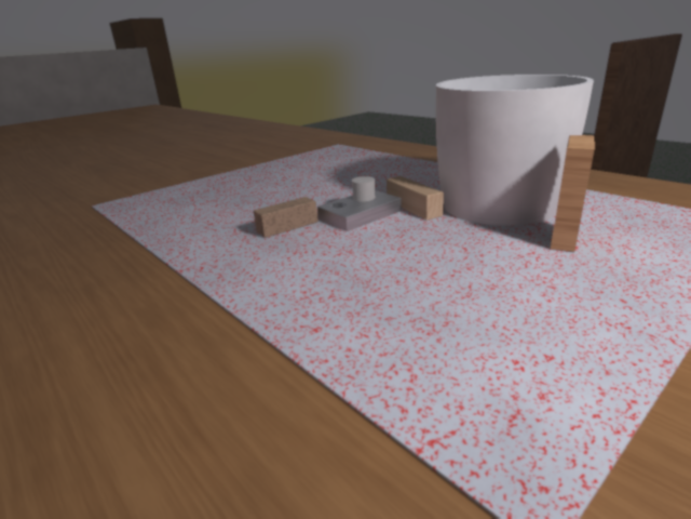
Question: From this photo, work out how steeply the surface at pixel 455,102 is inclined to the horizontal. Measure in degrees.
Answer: 89°

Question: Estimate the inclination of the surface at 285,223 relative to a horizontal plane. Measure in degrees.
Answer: 90°

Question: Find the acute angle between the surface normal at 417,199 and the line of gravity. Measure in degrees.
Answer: 89°

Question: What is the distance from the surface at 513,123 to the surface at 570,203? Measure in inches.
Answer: 3.2 in

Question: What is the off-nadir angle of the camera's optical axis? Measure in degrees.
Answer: 64°

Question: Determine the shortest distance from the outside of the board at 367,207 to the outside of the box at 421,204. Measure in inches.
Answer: 0.2 in

